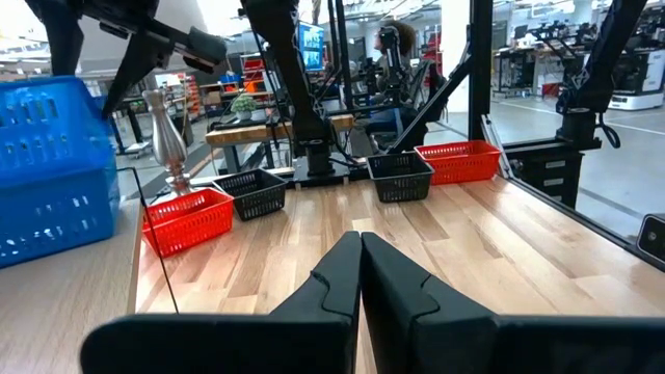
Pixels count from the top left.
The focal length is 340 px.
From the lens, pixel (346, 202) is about 67 cm away.
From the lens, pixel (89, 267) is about 23 cm away.
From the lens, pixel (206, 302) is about 42 cm away.
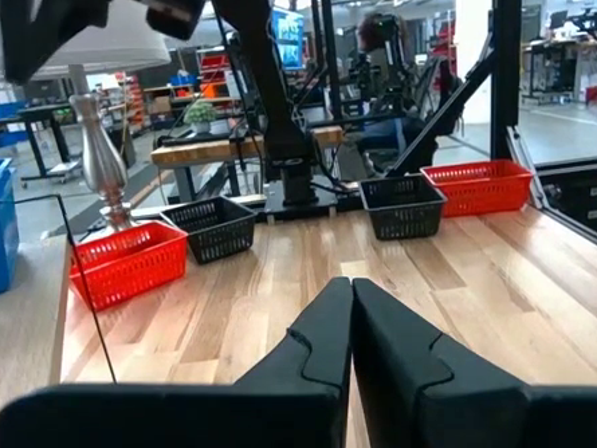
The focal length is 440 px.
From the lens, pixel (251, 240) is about 67 cm away.
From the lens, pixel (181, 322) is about 50 cm away.
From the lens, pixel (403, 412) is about 6 cm away.
